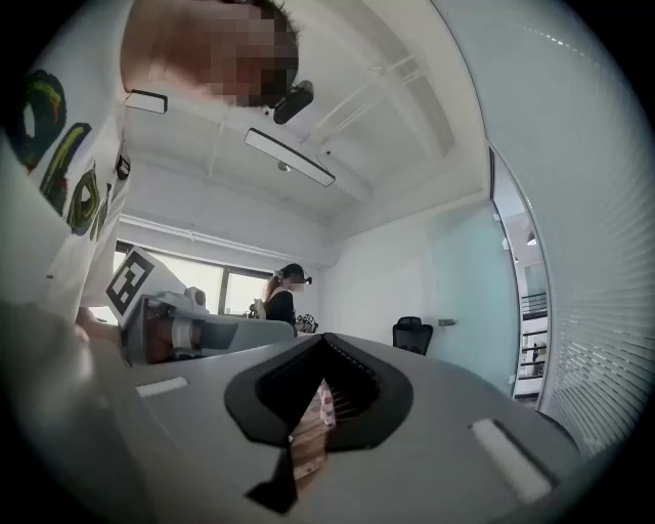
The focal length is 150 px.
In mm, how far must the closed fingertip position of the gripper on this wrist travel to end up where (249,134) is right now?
1984

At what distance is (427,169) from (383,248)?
1.56 meters

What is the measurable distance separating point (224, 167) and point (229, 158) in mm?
240

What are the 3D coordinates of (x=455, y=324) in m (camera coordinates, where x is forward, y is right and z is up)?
(1.389, 1.451, -0.749)

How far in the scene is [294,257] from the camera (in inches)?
108.89

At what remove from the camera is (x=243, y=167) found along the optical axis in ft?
7.55

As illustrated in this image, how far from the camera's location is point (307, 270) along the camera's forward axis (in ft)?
11.14

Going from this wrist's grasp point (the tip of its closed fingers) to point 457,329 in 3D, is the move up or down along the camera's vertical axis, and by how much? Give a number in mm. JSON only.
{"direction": "down", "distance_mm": 737}

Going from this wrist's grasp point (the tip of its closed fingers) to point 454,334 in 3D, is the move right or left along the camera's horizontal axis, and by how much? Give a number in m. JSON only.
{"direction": "right", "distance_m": 1.445}

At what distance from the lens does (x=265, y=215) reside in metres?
2.76

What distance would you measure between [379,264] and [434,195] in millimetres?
1378

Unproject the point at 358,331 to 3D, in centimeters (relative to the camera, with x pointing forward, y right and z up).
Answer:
(245.3, 50.8, -121.6)

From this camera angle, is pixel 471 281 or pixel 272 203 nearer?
pixel 471 281

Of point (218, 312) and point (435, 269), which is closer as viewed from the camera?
point (435, 269)

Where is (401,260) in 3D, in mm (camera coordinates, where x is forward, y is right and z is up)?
(2148, 1074, -16)

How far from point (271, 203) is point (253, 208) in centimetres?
41.4

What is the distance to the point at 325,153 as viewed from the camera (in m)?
2.24

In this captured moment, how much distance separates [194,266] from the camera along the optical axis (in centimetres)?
223.5

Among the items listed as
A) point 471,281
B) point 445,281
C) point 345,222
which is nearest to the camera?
point 471,281

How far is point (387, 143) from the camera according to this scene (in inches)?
80.42

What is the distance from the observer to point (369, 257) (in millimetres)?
2621

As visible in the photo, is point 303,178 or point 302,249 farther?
point 302,249

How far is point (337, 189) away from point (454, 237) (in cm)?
225.4

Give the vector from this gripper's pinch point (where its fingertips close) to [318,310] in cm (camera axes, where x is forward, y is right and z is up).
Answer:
(321.8, -21.3, -108.6)

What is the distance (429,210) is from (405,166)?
1.10m

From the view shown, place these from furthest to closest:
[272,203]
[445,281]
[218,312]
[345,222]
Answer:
1. [345,222]
2. [272,203]
3. [218,312]
4. [445,281]

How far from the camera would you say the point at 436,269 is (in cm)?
171.9
